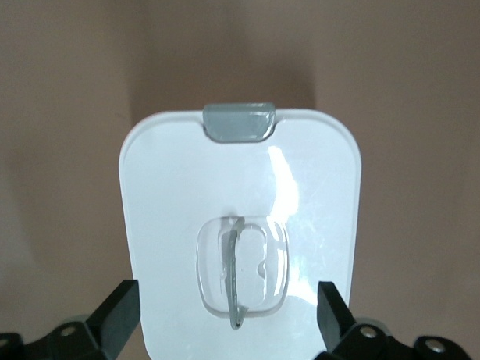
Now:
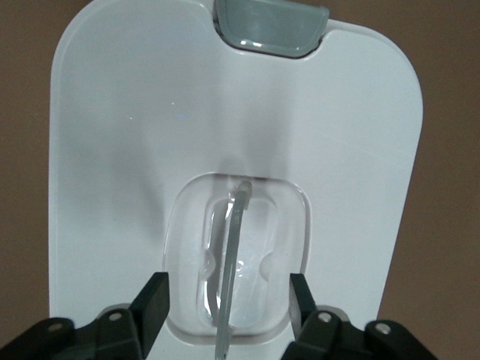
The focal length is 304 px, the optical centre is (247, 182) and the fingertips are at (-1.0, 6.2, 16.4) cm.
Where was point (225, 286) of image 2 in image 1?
[230, 284]
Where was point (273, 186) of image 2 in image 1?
[259, 219]
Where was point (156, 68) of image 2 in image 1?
[175, 162]
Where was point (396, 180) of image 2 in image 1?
[345, 207]
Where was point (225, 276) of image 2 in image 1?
[230, 278]
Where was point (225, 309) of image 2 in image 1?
[231, 299]
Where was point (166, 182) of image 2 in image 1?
[191, 225]
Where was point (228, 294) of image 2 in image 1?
[231, 289]
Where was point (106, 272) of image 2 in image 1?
[166, 277]
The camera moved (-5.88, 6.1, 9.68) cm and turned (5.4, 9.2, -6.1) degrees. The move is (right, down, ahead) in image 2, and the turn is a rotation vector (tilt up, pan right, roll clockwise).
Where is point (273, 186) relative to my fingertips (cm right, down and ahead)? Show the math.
Same point in image 1: (259, 219)
Lens distortion: small
Without the rotation = (259, 219) rotated by (-5.4, -9.2, 6.1) degrees = (204, 247)
Parallax in x = 204 - 273 = -69 px
Pixels from centre = 204 - 247 = -43 px
Depth = (focal length × move right - pixels from centre × move ahead) / parallax = (304 × (-5.88) - (-43) × 9.68) / (-69) = (-1787.52 - (-416.24)) / (-69) = -1371.28 / (-69) = 19.9 cm
Right of the camera = (x - centre x) × depth / focal length = (273 - 247) × 19.9 / 304 = 1.7 cm
Down from the camera = (y - centre y) × depth / focal length = (186 - 182) × 19.9 / 304 = 0.3 cm
Offset = (right, down, depth) - fingertips = (1.7, 0.3, 19.9) - (-1.0, 6.2, 16.4) = (2.7, -5.9, 3.5) cm
Between the fingers? no
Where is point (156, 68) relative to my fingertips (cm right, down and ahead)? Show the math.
Same point in image 1: (175, 162)
Lens distortion: small
Without the rotation = (175, 162) rotated by (-5.4, -9.2, 6.1) degrees = (122, 180)
Parallax in y = 180 - 68 = 112 px
Pixels from centre = 180 - 182 = -2 px
Depth = (focal length × move down - pixels from centre × move ahead) / parallax = (304 × 6.1 - (-2) × 9.68) / 112 = (1854.4 - (-19.36)) / 112 = 1873.76 / 112 = 16.7 cm
Right of the camera = (x - centre x) × depth / focal length = (156 - 247) × 16.7 / 304 = -5.0 cm
Down from the camera = (y - centre y) × depth / focal length = (68 - 182) × 16.7 / 304 = -6.3 cm
Offset = (right, down, depth) - fingertips = (-5.0, -6.3, 16.7) - (-1.0, 6.2, 16.4) = (-4.0, -12.5, 0.3) cm
Between the fingers? no
